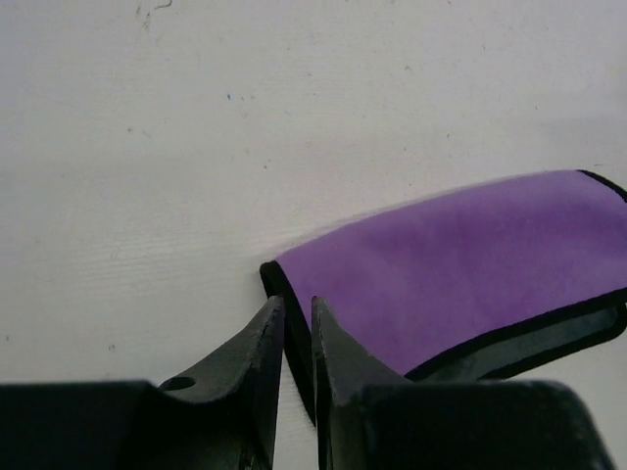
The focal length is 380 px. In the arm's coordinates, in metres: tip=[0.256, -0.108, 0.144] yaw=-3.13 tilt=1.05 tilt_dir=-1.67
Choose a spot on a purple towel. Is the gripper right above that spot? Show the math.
Purple towel: pixel (493, 279)
Where the gripper would land: (272, 307)
Error right in the image ≈ 0.164 m
Error up in the image ≈ 0.020 m
Image right, in the arm's axes = (cos(yaw), sin(yaw)) = (cos(-3.13), sin(-3.13)) = (-1.000, -0.012)
Image up, in the arm's axes = (-sin(yaw), cos(yaw)) = (0.012, -1.000)
Move = error right · image right + error up · image up = 0.164 · (-1.000, -0.012) + 0.020 · (0.012, -1.000) = (-0.164, -0.022) m
New position = tip + move = (0.256, -0.108) + (-0.164, -0.022) = (0.092, -0.130) m
Distance to move = √((-0.164)² + (-0.022)²) = 0.165 m
Lined up (within 0.02 m)? 0.165 ≥ 0.02, so no
